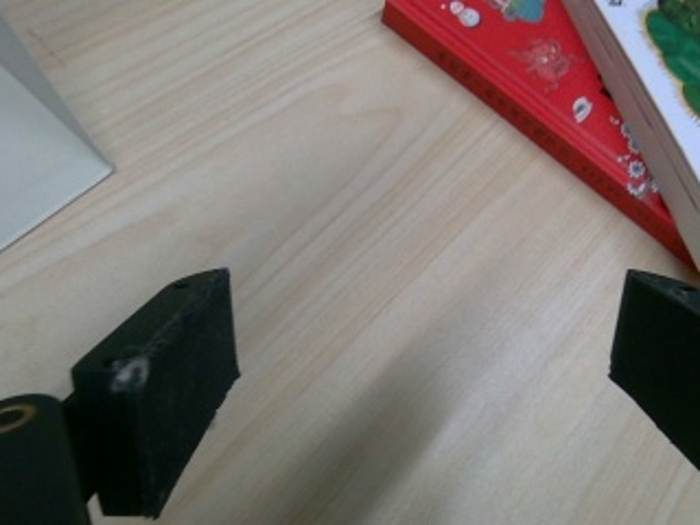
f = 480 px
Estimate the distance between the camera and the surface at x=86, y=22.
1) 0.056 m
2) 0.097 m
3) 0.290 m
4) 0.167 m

4

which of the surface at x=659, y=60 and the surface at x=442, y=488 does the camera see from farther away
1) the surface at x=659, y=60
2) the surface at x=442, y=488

1

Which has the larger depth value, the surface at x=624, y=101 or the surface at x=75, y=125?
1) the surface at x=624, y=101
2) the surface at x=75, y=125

1

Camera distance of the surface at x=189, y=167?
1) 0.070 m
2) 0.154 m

2

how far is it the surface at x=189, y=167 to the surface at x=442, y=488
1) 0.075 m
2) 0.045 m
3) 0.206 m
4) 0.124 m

4

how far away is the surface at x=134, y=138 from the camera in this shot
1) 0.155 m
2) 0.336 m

1

